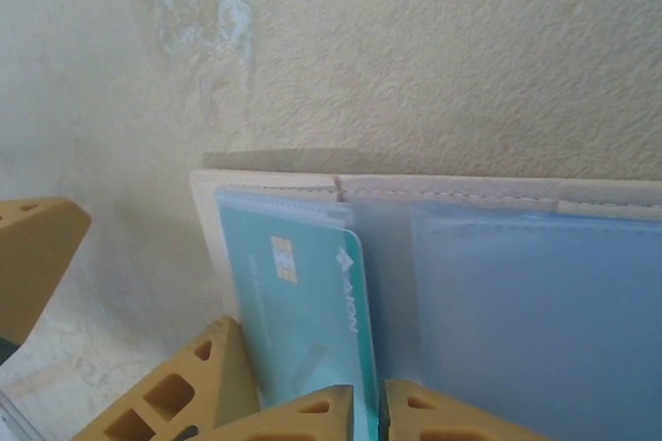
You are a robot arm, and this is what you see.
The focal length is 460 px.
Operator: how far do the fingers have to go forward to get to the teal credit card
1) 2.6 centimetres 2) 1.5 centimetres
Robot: 1)
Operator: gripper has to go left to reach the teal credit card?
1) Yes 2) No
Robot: 1)
